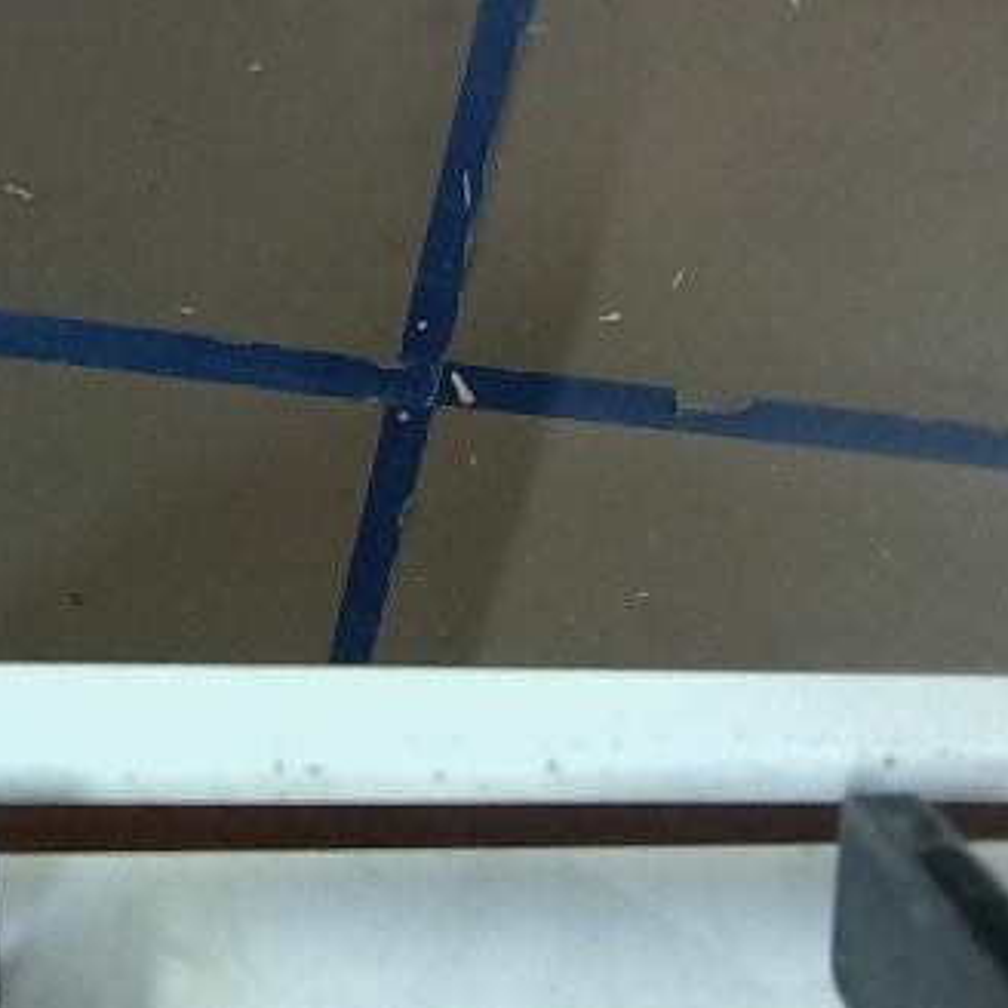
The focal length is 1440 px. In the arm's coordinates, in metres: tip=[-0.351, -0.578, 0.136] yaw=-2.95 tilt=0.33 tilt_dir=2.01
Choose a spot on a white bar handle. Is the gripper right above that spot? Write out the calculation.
White bar handle: pixel (407, 739)
Going straight down, the gripper lands at: (316, 313)
Gap right in the image ≈ -0.002 m
Gap up in the image ≈ 0.018 m (measured in the arm's xy plane; from this camera angle, the point appears below the landing spot)
Image right, in the arm's axes = (cos(yaw), sin(yaw)) = (cos(-2.95), sin(-2.95)) = (-0.982, -0.190)
Image up, in the arm's axes = (-sin(yaw), cos(yaw)) = (0.190, -0.982)
Move = gap right × image right + gap up × image up = -0.002 × (-0.982, -0.190) + 0.018 × (0.190, -0.982) = (0.005, -0.017) m
Target = tip + move = (-0.351, -0.578) + (0.005, -0.017) = (-0.346, -0.595) m
Distance to move = √(0.005² + (-0.017)²) = 0.018 m
Lined up (within 0.02 m)? 0.018 < 0.02, so yes
